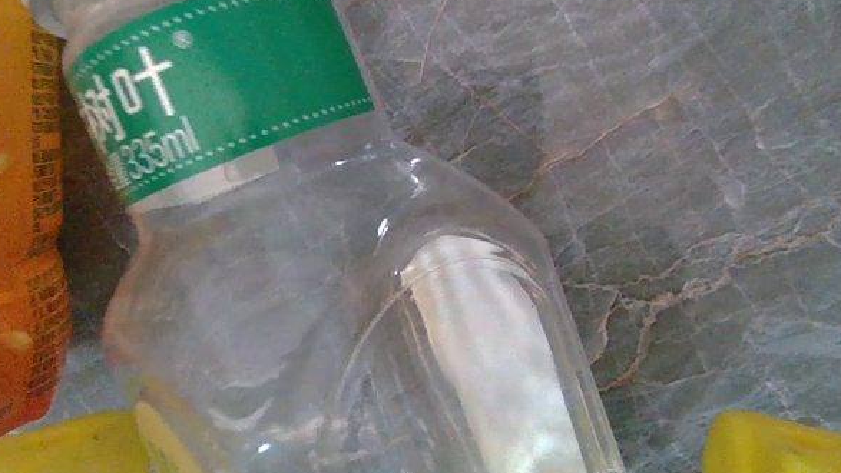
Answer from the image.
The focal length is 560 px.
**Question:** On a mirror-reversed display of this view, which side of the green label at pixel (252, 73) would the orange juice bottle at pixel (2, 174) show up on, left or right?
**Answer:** right

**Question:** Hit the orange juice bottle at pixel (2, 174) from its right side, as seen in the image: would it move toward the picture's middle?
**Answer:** no

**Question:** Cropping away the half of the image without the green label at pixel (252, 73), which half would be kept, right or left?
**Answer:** left

